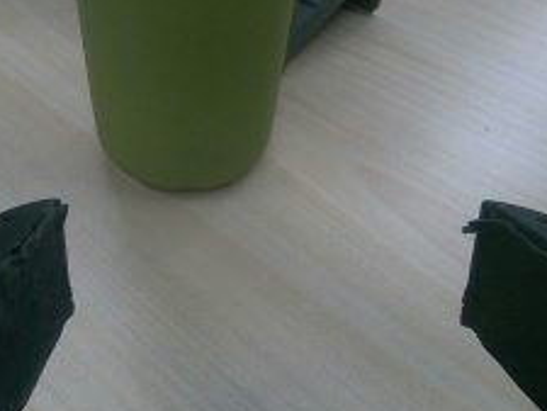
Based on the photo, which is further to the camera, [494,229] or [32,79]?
[32,79]

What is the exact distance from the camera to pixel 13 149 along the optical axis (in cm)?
20.3

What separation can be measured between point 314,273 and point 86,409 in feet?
0.277

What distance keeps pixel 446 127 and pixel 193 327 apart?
0.502ft

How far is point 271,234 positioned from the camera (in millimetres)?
193

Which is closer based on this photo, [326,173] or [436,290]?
[436,290]

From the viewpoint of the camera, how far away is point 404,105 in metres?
0.257

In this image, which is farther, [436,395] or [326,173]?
[326,173]

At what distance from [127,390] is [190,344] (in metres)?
0.023

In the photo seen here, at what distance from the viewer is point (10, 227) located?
8.0 cm

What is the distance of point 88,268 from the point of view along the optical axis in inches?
6.78

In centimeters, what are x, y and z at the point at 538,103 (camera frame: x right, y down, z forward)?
(12.9, -5.1, 27.3)

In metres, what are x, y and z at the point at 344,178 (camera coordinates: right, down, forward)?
(0.028, -0.011, 0.217)

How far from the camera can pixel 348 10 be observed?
1.028 ft

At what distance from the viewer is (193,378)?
154 mm

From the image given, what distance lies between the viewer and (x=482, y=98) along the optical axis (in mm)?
270

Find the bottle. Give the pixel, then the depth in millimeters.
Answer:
[183,32], 150 millimeters

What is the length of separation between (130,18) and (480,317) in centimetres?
11.8
